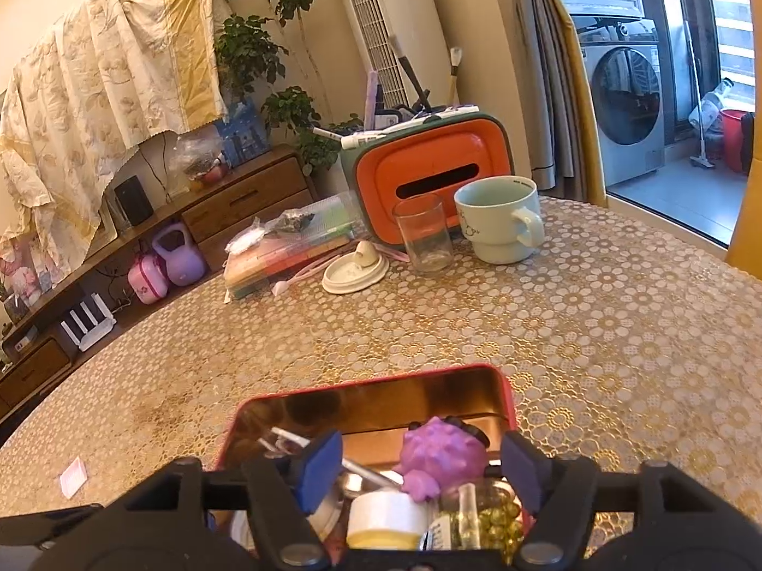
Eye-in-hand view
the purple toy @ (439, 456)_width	2 inches
